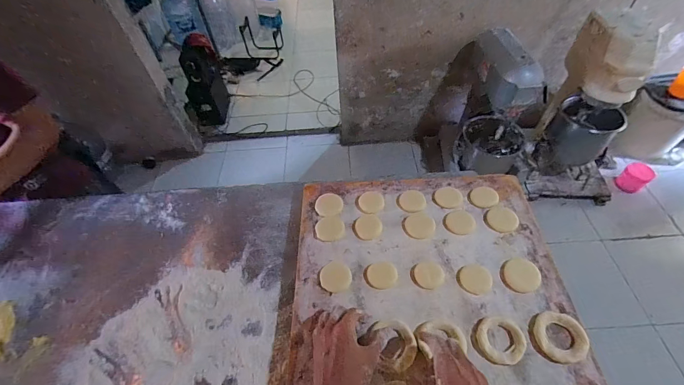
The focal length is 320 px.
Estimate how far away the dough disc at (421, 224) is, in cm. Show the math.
Edges: (402, 225), (435, 225)
True size ≈ 6.0 cm
Apparent size = 435 − 402 = 33 px
Distance = focal length × true size / apparent size = 320 × 6.0 / 33 = 58.2 cm
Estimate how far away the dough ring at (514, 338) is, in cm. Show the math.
Edges: (474, 340), (526, 340)
True size ≈ 7.4 cm
Apparent size = 526 − 474 = 52 px
Distance = focal length × true size / apparent size = 320 × 7.4 / 52 = 45.5 cm
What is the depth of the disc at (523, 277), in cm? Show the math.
Edges: (500, 275), (541, 275)
True size ≈ 6.4 cm
Apparent size = 541 − 500 = 41 px
Distance = focal length × true size / apparent size = 320 × 6.4 / 41 = 50.0 cm
